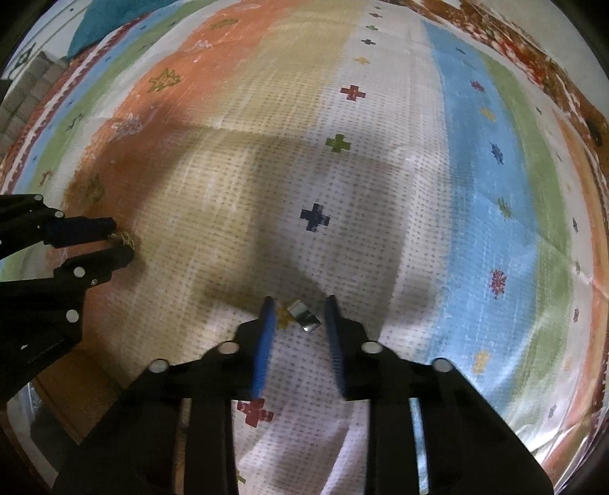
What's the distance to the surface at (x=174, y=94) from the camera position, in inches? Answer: 6.2 in
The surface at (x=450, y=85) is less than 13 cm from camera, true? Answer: no
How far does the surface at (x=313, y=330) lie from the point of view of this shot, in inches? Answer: 4.6 in
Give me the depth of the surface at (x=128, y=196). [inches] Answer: 5.2 in
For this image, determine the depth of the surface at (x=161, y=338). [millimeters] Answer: 113 mm
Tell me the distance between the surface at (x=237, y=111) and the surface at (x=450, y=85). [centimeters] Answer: 22.0 cm
